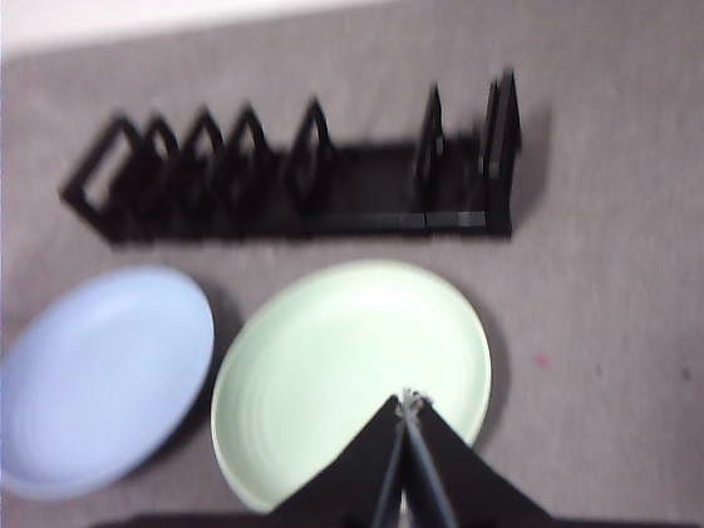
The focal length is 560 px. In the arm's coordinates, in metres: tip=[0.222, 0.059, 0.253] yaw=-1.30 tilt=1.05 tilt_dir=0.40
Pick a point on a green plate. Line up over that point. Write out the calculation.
Green plate: pixel (353, 369)
Spot straight below the gripper: below the picture
Error right in the picture ≈ -0.097 m
Error up in the picture ≈ 0.165 m
Picture right, in the arm's axes = (cos(yaw), sin(yaw)) = (cos(-1.30), sin(-1.30)) = (0.267, -0.964)
Picture up, in the arm's axes = (-sin(yaw), cos(yaw)) = (0.964, 0.267)
Move = error right * picture right + error up * picture up = -0.097 * (0.267, -0.964) + 0.165 * (0.964, 0.267) = (0.133, 0.138) m
Target = tip + move = (0.222, 0.059) + (0.133, 0.138) = (0.355, 0.197) m
Length of the move = sqrt(0.133^2 + 0.138^2) = 0.192 m
Lined up before the move (within 0.02 m)? 0.192 >= 0.02, so no
